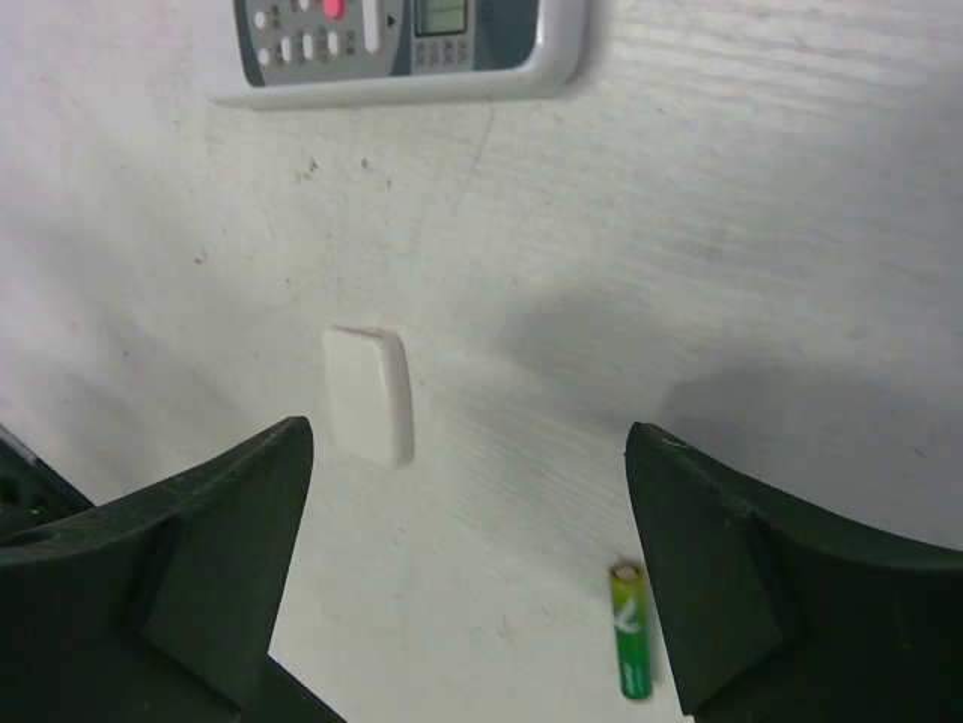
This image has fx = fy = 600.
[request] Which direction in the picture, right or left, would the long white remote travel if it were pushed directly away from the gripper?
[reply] left
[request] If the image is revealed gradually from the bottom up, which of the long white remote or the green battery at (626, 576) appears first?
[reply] the green battery
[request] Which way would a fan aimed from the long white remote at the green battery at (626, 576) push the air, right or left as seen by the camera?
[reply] right
